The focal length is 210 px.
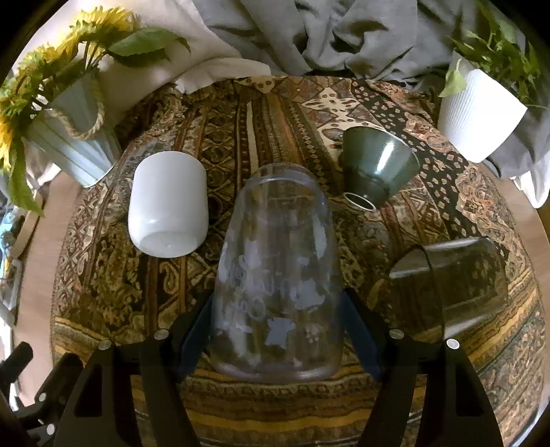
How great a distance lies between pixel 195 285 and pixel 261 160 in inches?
5.70

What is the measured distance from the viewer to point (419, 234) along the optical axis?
0.543ft

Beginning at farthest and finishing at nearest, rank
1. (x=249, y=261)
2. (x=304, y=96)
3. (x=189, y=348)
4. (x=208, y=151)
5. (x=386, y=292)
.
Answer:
(x=304, y=96)
(x=208, y=151)
(x=386, y=292)
(x=249, y=261)
(x=189, y=348)

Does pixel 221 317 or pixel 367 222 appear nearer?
pixel 221 317

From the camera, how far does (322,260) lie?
0.332ft

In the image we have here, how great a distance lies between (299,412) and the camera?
0.11 m

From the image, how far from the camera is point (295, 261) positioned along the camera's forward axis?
0.10 meters

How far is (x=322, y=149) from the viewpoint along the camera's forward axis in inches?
8.85

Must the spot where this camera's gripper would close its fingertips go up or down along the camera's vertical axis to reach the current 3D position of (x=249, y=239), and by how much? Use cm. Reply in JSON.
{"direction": "up", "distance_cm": 3.4}

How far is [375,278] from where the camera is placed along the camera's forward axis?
0.489 ft

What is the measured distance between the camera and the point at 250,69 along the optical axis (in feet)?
0.90

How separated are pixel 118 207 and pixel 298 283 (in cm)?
23.9

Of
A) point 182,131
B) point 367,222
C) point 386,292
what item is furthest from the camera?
point 182,131

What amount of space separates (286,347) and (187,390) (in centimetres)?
10.4

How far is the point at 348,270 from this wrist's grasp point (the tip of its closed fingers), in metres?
0.06

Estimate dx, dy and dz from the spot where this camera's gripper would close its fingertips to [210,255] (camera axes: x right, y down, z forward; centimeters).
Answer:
(-5.7, -2.0, 3.9)

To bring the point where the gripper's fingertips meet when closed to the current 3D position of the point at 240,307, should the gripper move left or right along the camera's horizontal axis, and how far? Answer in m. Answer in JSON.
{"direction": "left", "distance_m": 0.018}

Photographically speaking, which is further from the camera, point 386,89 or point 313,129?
point 386,89

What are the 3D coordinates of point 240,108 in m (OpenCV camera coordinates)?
(-0.058, -0.196, 0.282)

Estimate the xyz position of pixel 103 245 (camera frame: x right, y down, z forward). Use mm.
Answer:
(-196, 12, 178)

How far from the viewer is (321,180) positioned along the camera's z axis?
7.91 inches

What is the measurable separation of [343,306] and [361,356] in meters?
0.03

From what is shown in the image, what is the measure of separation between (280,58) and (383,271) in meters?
0.34

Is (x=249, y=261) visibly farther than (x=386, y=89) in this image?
No

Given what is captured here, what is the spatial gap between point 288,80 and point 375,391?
39.8 cm

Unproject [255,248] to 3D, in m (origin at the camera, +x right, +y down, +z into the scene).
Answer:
(-0.011, 0.006, 0.102)

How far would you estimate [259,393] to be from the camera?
0.12 metres
